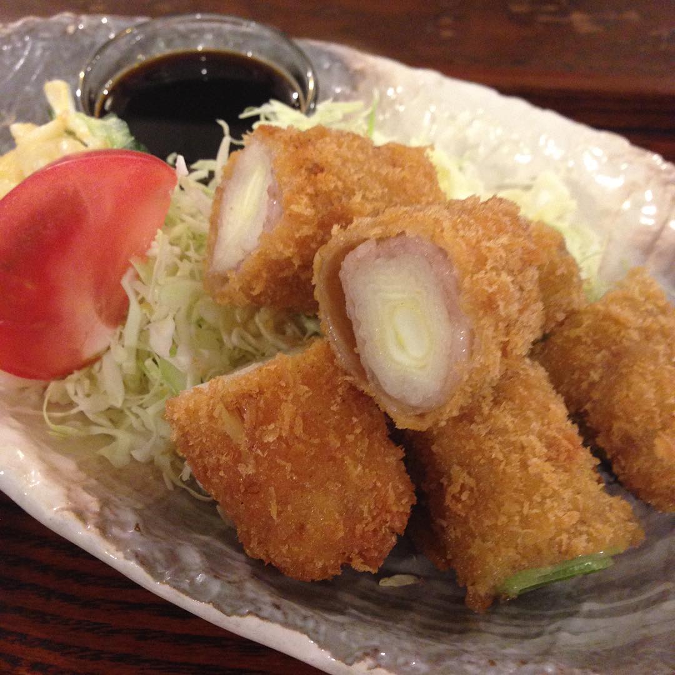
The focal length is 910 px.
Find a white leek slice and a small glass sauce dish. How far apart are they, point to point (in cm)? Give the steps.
White leek slice: pixel (244, 209), depth ≈ 21.0 cm
Small glass sauce dish: pixel (193, 80), depth ≈ 27.2 cm
Offset in the image plane ≈ 5.2 cm
Depth offset = 27.2 - 21.0 = 6.2 cm
Distance = sqrt(offset in the image plane^2 + depth offset^2) = sqrt(5.2^2 + 6.2^2) = 8.1 cm
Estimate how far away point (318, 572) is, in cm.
18.5
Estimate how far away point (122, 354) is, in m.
0.21
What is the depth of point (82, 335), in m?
0.21
